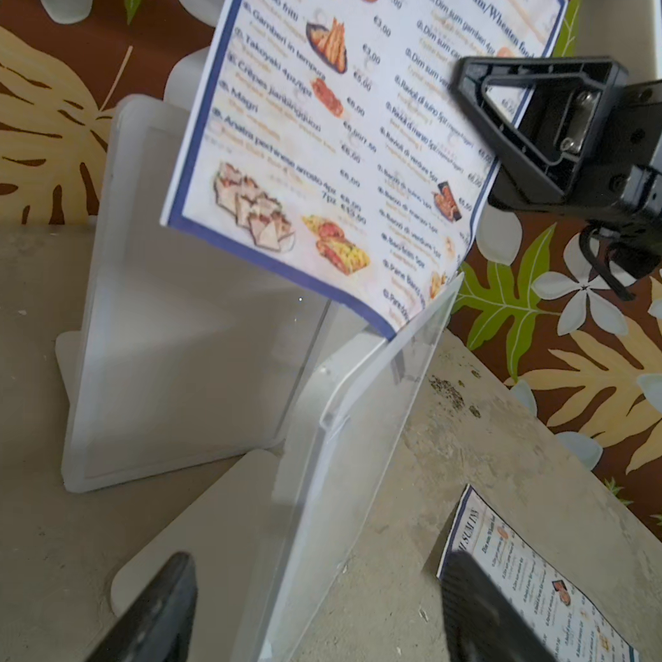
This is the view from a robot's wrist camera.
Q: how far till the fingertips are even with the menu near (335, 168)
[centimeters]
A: Approximately 11.5 centimeters
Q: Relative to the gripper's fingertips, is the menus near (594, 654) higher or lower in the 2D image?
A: Lower
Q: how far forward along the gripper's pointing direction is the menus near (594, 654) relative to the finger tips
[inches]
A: Approximately 6.3 inches
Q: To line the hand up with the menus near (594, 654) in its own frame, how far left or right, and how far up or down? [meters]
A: 0.243 meters to the right; 0.329 meters down
